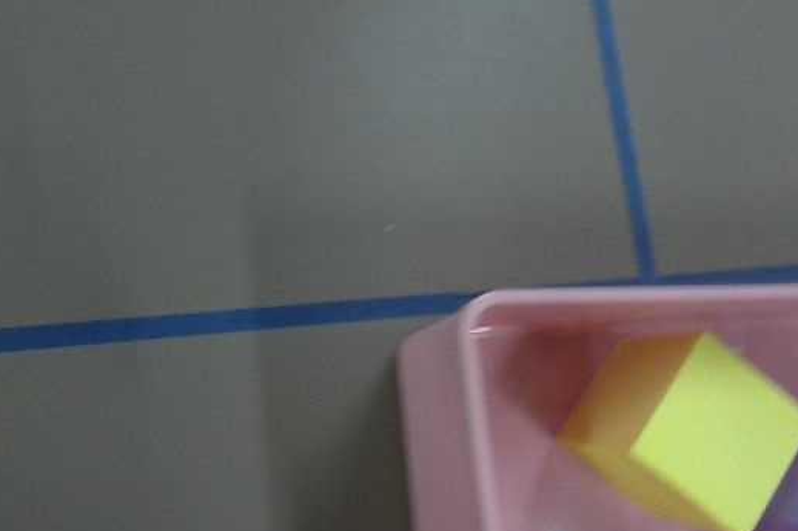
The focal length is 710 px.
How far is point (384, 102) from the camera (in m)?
0.336
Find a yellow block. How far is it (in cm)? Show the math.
Pixel: (692, 431)
Edge pixels: (641, 503), (738, 355)
Apparent size = sqrt((738 - 641)^2 + (503 - 355)^2) = 177 px
Physical size: about 8.0 cm
Depth = focal length * physical size / apparent size = 710 * 8.0 / 177 = 32.1 cm
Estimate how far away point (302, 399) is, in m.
0.319
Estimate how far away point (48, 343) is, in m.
0.301
